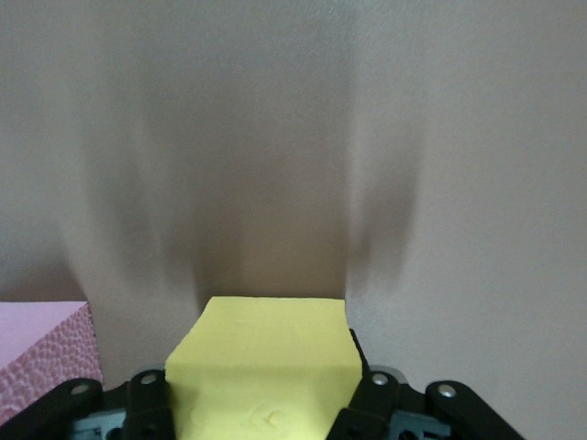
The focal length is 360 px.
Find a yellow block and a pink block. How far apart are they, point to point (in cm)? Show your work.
Yellow block: at (266, 368), depth: about 11.1 cm
Pink block: at (48, 339), depth: about 14.6 cm
Gap in the image plane: about 9.4 cm
Depth gap = 14.6 - 11.1 = 3.5 cm
Distance = sqrt(gap in the image plane^2 + depth gap^2) = sqrt(9.4^2 + 3.5^2) = 10.0 cm
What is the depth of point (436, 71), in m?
0.139
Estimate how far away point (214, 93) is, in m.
0.144
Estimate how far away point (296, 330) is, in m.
0.136
